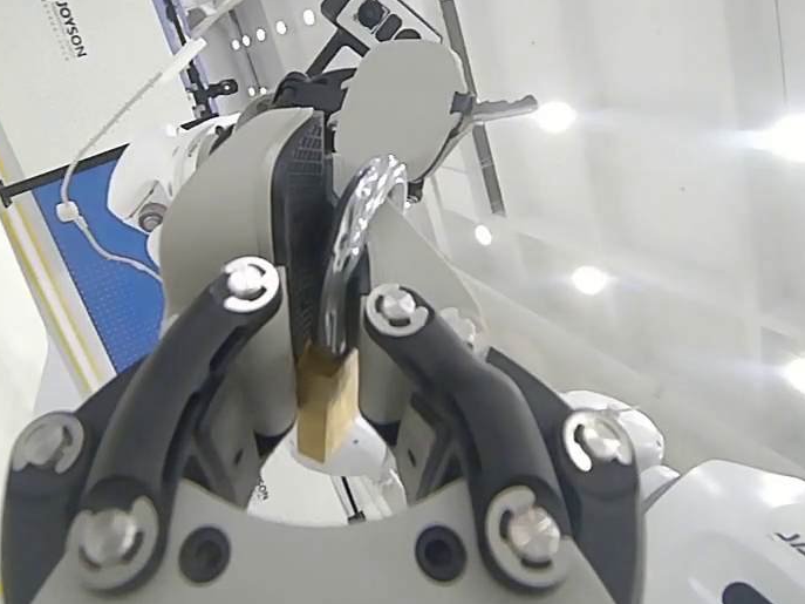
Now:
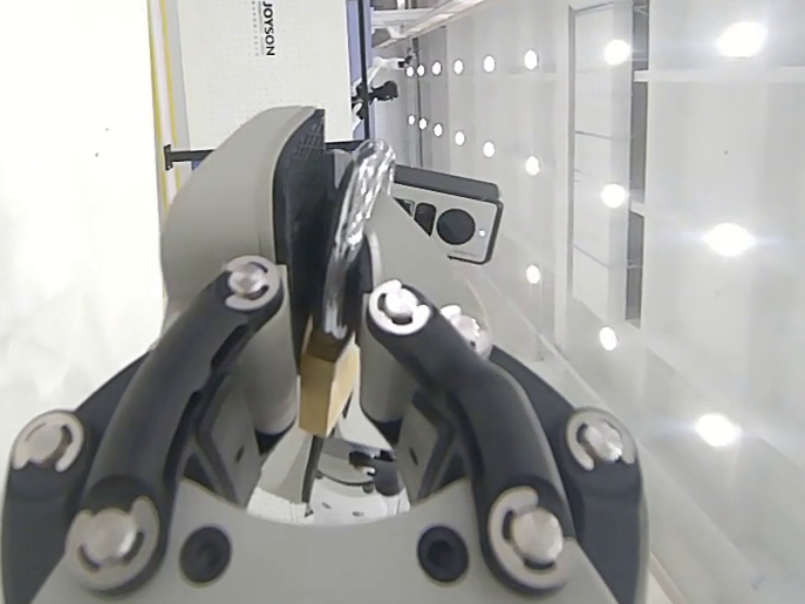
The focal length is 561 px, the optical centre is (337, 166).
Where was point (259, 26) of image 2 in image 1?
[60, 28]
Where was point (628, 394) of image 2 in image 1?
[513, 276]
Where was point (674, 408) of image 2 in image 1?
[551, 274]
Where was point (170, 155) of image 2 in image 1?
[5, 190]
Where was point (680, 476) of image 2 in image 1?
[571, 328]
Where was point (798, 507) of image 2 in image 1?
[669, 318]
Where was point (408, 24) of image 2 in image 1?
out of view
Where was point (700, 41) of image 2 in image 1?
out of view
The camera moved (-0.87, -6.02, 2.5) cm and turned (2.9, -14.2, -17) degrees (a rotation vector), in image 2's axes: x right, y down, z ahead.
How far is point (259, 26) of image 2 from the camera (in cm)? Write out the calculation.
Match in image 1: (60, 28)
Lens distortion: small
With the camera's turn undone = (60, 28) rotated by (-2.9, 14.2, 17) degrees = (260, 18)
Shift in y = 18 - 26 = -8 px, too small to triangulate
Estimated depth ~ 312.2 cm
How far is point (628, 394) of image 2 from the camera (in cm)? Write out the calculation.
Match in image 1: (513, 276)
Lens distortion: small
With the camera's turn undone = (513, 276) rotated by (-2.9, 14.2, 17) degrees = (632, 395)
Shift in x = 632 - 628 = 4 px, too small to triangulate
Estimated depth ~ 974.2 cm
